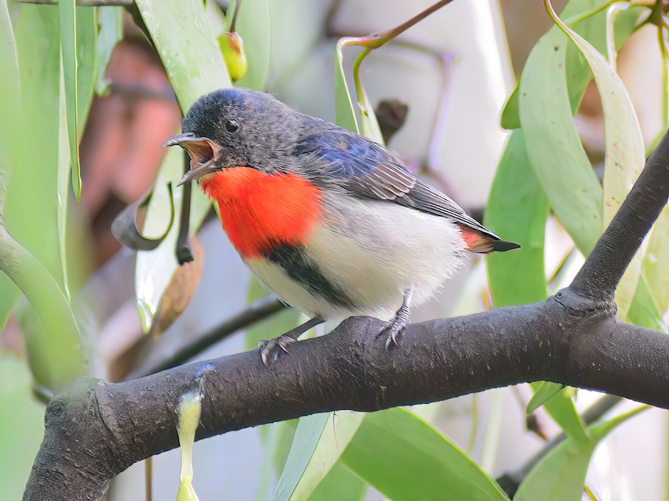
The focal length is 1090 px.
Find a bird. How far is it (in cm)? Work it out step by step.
Pixel: (325, 212)
Endpoints: (182, 123), (439, 287)
Apparent span = √((439 - 182)² + (287 - 123)²) = 305 px
Real span ≈ 8.1 cm
Depth = focal length × real span / apparent span = 1090 × 8.1 / 305 = 28.9 cm
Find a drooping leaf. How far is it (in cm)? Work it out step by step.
Pixel: (615, 150)
Endpoints: (557, 18), (628, 309)
Apparent span = √((628 - 557)² + (309 - 18)²) = 300 px
Real span ≈ 7.0 cm
Depth = focal length × real span / apparent span = 1090 × 7.0 / 300 = 25.4 cm
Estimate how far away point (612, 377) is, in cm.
22.0
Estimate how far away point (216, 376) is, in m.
0.229
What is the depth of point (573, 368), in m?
0.222
